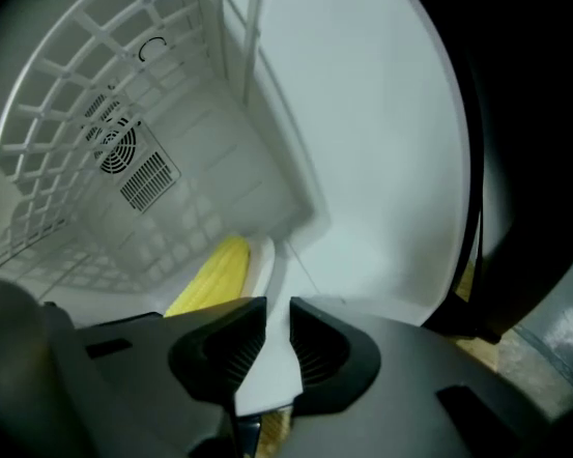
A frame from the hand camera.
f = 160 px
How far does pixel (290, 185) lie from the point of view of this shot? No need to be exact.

214 millimeters

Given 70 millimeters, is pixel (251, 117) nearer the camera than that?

No

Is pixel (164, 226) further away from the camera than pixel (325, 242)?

Yes

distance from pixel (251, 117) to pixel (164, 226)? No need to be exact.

198 millimeters

